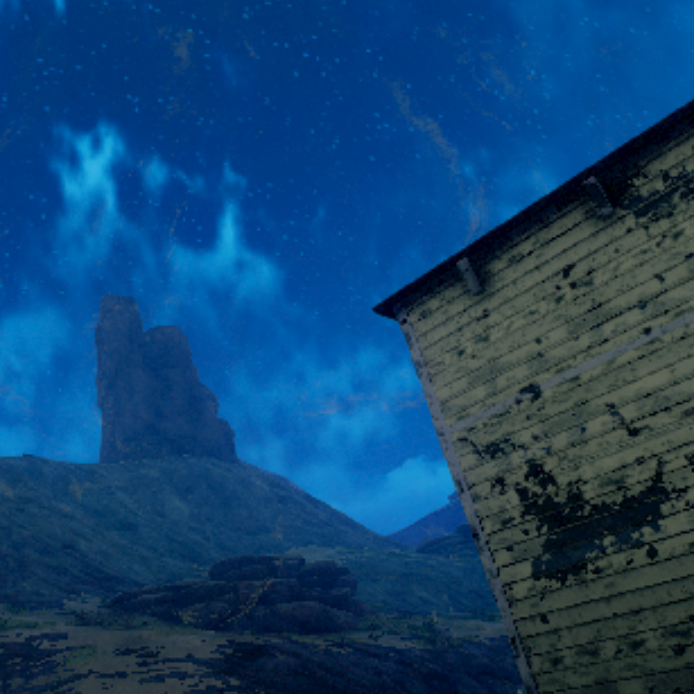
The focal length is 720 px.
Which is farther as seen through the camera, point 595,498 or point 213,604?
point 213,604

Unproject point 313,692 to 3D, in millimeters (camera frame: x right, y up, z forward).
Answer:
(-1059, -10260, 20666)

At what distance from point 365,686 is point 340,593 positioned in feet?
49.8

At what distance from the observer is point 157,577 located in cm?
4629

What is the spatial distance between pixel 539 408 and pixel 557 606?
7.82ft

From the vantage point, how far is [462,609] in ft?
170

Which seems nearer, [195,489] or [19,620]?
[19,620]

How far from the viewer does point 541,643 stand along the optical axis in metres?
8.82

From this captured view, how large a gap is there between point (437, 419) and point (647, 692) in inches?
157

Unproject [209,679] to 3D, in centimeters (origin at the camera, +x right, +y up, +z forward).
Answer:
(-391, -941, 1932)

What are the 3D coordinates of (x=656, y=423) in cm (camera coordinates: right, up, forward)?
(333, -91, 859)

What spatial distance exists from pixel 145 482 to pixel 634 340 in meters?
64.4

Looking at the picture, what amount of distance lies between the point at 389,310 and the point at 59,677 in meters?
16.3

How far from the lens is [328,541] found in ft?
245

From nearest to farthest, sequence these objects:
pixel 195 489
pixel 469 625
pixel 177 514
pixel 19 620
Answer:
pixel 19 620 < pixel 469 625 < pixel 177 514 < pixel 195 489

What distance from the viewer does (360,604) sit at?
127 ft

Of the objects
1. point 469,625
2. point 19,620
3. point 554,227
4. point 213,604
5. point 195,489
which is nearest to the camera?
point 554,227

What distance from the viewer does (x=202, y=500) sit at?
73559mm

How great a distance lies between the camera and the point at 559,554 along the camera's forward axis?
8914 millimetres

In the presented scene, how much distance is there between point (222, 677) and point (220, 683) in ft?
2.27

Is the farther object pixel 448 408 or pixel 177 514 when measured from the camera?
pixel 177 514

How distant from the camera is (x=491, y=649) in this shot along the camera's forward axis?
32.2 metres

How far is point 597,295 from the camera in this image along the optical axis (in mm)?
9269
